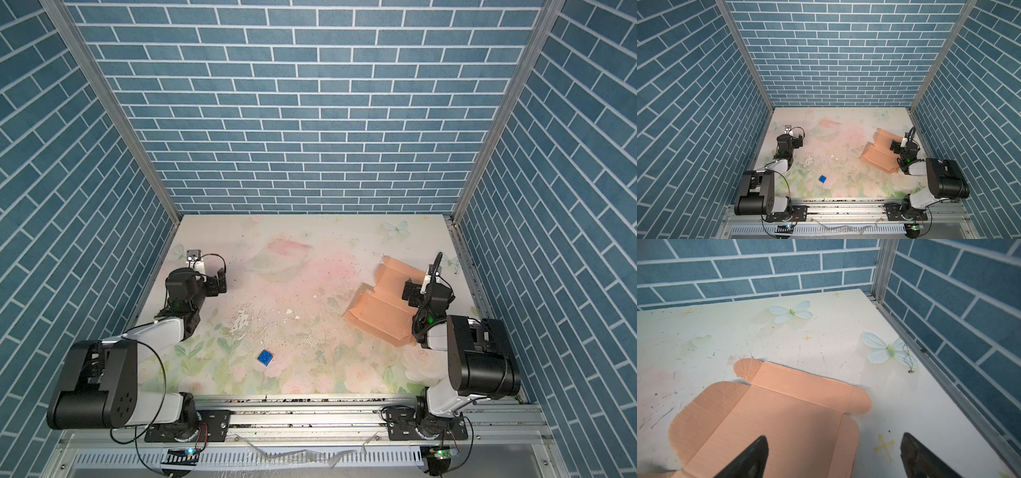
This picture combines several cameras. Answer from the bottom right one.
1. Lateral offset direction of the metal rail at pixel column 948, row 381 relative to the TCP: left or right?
Looks like right.
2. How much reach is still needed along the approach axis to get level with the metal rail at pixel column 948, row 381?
Approximately 6.2 in.
